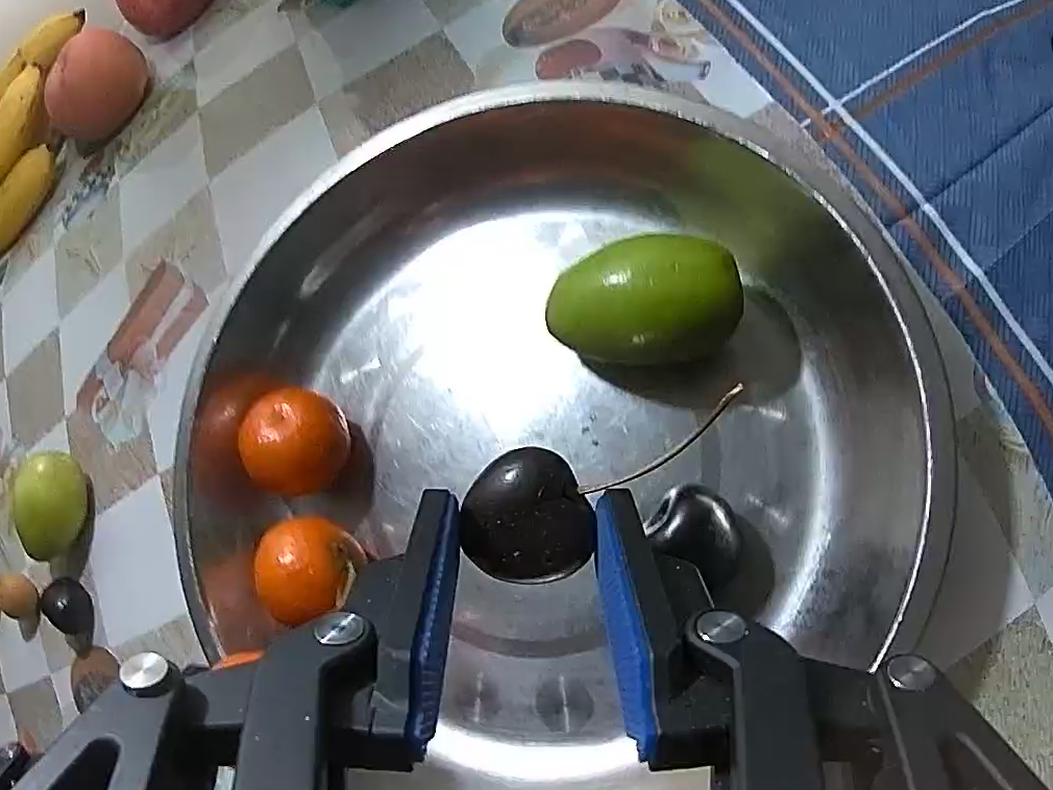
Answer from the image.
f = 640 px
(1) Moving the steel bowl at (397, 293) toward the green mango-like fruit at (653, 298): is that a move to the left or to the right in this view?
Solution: right
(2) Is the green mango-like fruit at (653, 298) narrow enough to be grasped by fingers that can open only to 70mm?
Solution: Yes.
